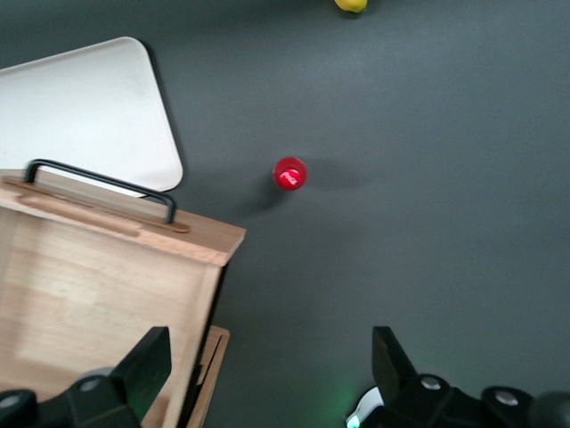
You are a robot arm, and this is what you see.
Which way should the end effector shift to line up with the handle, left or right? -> The side of the gripper that the handle is on is the left.
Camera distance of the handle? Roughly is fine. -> The picture puts the handle at a depth of 36 cm.
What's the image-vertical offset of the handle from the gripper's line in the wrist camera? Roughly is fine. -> In the gripper frame, the vertical correction needed to align with the handle is 8 cm up.
